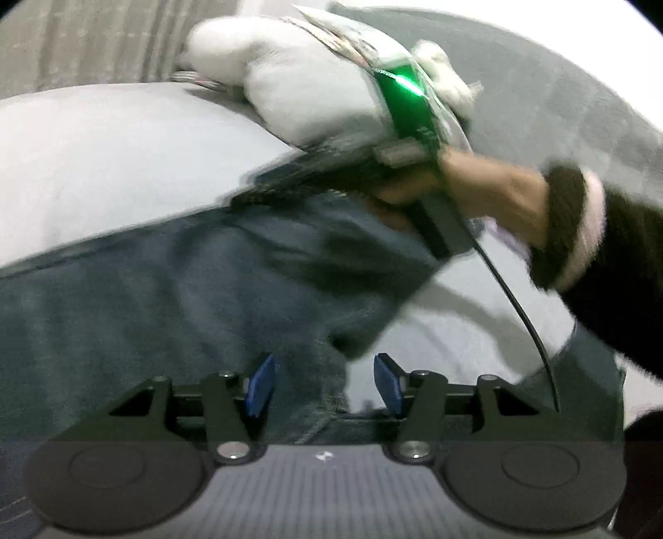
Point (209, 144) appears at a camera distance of 0.46 m.
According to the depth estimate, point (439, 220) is 0.23 m from the camera.
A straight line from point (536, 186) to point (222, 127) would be 0.60 m long.
